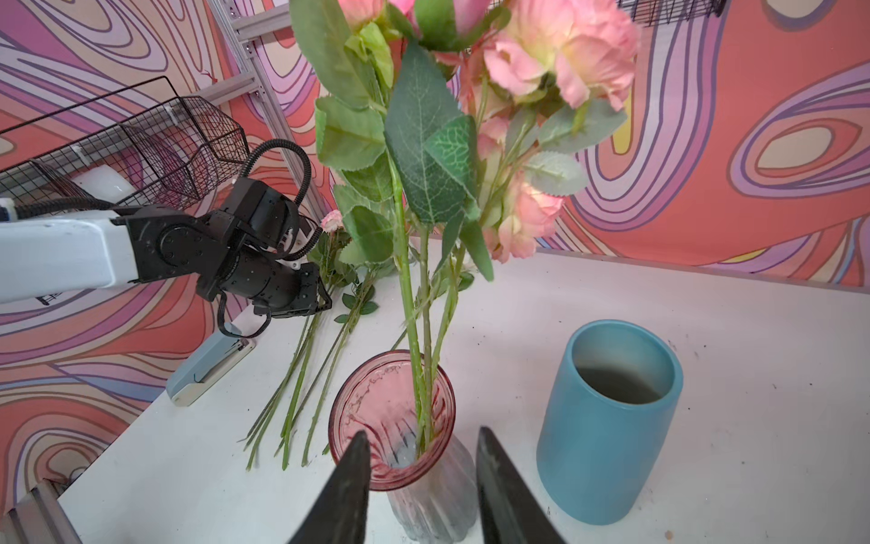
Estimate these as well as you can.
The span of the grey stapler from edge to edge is 6 centimeters.
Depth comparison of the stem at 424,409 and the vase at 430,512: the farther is the vase.
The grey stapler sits 57 centimeters from the camera.
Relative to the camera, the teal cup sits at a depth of 26 centimeters.
